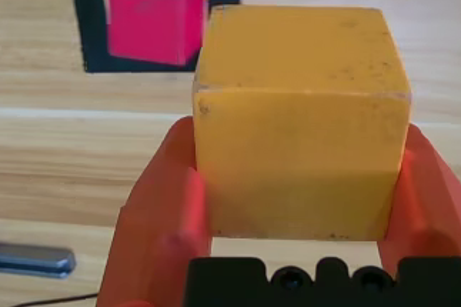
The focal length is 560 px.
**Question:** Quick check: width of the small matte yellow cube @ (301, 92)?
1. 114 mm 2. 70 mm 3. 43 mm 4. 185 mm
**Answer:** 3

